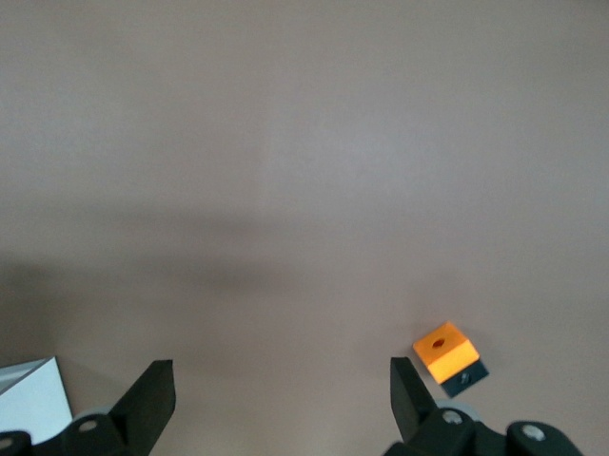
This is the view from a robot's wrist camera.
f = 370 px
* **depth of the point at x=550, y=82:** 55.1cm.
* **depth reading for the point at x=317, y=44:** 53.9cm.
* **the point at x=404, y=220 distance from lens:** 57.7cm.
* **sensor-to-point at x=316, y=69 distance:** 54.4cm.
